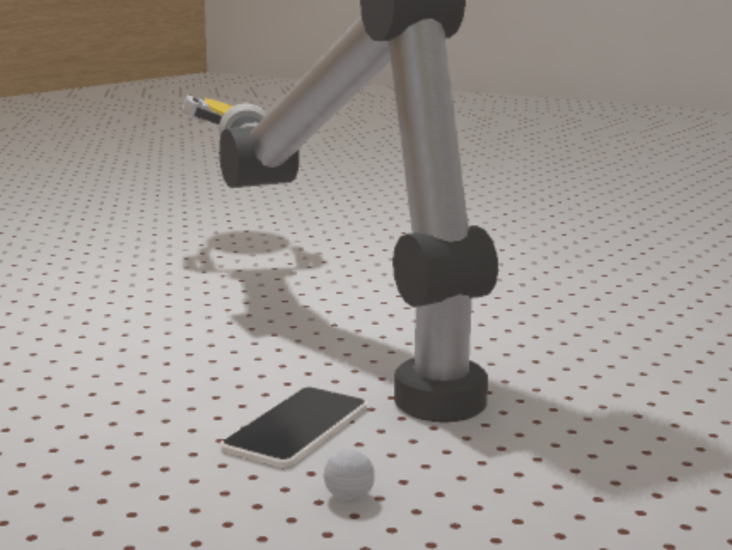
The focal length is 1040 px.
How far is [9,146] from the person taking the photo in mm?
2370

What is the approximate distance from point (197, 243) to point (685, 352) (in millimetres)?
735

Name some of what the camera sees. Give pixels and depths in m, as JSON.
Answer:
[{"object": "ball", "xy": [348, 475], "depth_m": 0.786}, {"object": "phone", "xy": [294, 427], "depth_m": 0.914}]

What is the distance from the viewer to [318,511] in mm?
791

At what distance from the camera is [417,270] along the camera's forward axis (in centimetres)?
92.0

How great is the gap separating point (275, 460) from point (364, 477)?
0.099 metres

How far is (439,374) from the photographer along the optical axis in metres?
0.952

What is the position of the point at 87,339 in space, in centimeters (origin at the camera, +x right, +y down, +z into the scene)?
(-31.1, 7.2, 114.5)

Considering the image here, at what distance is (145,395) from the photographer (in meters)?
0.997

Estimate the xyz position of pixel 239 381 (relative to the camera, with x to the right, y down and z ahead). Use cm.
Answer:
(-12.6, 10.7, 103.4)

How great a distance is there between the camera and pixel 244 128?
3.733 ft

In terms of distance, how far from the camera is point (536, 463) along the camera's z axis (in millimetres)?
874

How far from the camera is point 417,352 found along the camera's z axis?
0.962 meters
